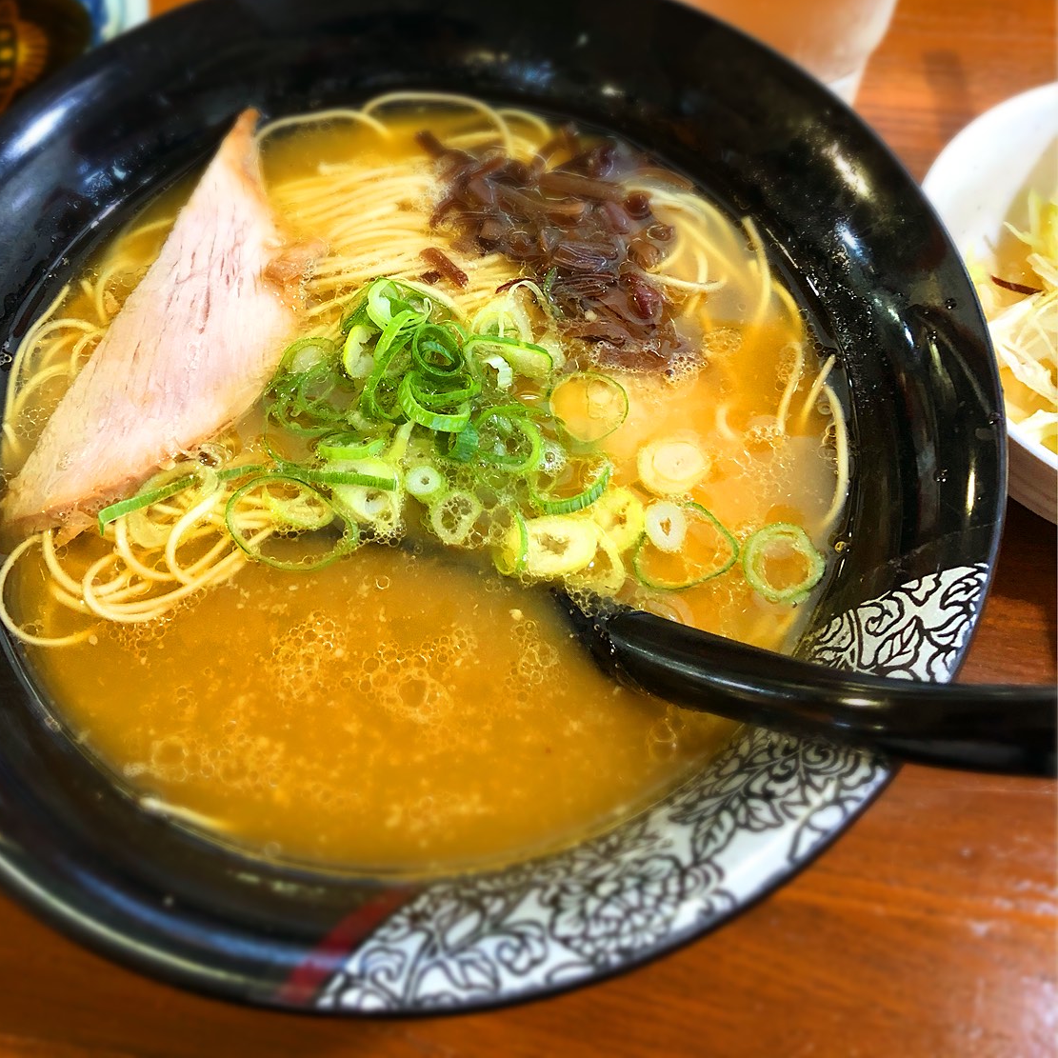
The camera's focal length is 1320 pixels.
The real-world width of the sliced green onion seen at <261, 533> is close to 17 millimeters.
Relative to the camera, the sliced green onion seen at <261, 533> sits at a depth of 247 millimeters.
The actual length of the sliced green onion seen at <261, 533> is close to 25 millimeters.
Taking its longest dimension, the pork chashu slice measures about 95 millimeters.
